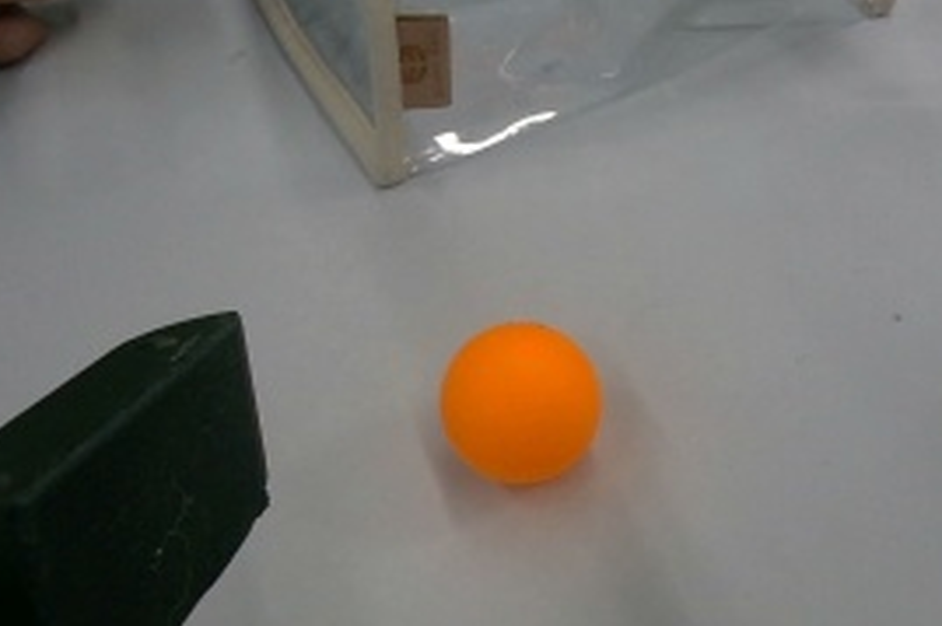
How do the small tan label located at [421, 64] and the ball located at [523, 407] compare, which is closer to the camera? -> the ball
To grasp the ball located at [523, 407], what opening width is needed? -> 3.9 centimetres
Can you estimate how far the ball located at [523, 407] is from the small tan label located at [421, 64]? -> 13.7 centimetres
